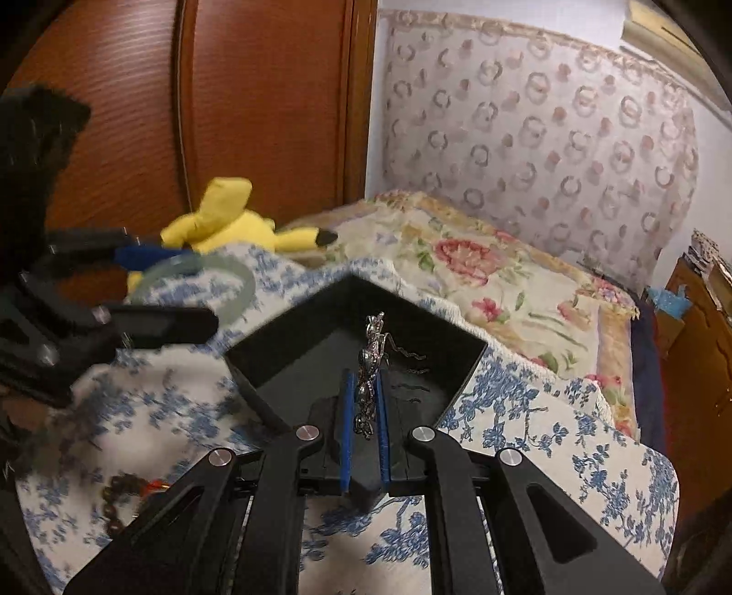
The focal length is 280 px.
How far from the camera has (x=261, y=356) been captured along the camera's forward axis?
193mm

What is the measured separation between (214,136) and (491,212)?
1.731 m

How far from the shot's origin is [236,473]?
0.063m

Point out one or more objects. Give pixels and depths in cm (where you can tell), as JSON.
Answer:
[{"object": "black box", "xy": [292, 348], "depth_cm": 21.9}, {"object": "silver chain bracelet", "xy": [368, 380]}]

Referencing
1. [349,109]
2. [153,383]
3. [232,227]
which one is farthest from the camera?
[349,109]

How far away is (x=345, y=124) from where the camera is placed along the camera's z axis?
41.52 inches

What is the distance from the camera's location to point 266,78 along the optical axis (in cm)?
66.4

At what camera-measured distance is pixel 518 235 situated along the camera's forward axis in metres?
1.707

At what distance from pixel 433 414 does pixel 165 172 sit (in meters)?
0.899

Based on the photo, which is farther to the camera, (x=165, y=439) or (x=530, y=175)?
(x=530, y=175)

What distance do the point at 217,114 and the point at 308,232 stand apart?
50.3 cm

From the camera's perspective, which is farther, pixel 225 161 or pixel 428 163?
pixel 428 163

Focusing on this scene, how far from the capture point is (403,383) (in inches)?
8.67

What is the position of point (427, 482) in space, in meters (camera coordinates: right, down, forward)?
(0.017, 0.048, 0.066)

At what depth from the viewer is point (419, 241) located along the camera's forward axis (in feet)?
3.340

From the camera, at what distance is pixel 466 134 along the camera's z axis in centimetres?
154.8

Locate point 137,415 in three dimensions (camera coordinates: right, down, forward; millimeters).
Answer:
(-196, 92, 170)

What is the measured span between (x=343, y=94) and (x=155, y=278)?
3.974 feet
